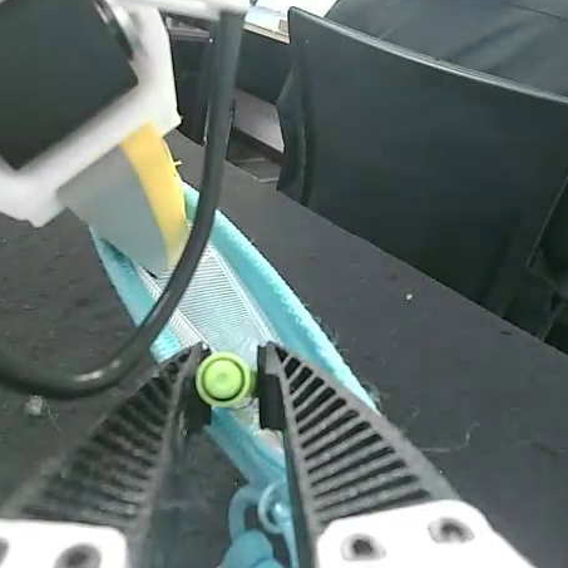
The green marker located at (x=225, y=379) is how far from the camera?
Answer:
12.4 cm
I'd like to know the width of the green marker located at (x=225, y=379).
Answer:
1.3 cm
